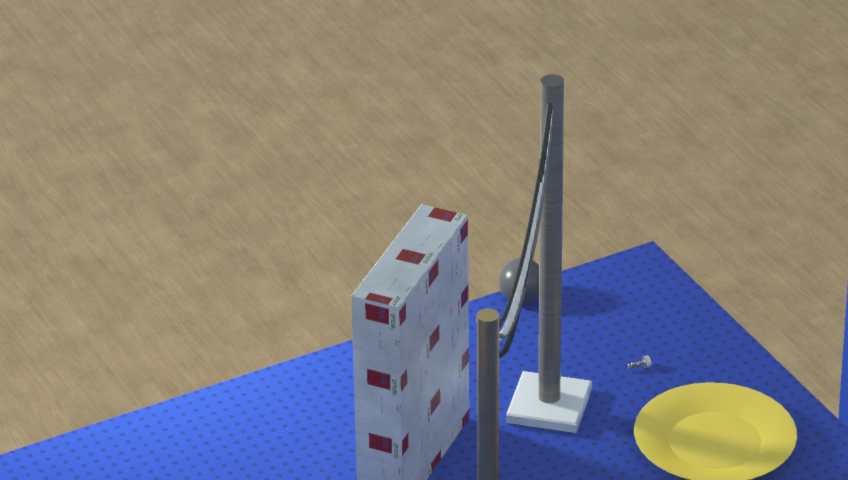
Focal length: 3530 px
the plate at pixel (715, 432) depth estimate: 4.1 meters
point (506, 214) depth estimate: 6.0 meters
the box at pixel (412, 349) depth estimate: 3.8 meters
point (337, 337) depth estimate: 5.8 meters
point (784, 453) depth estimate: 4.0 meters
point (358, 342) depth estimate: 3.8 meters
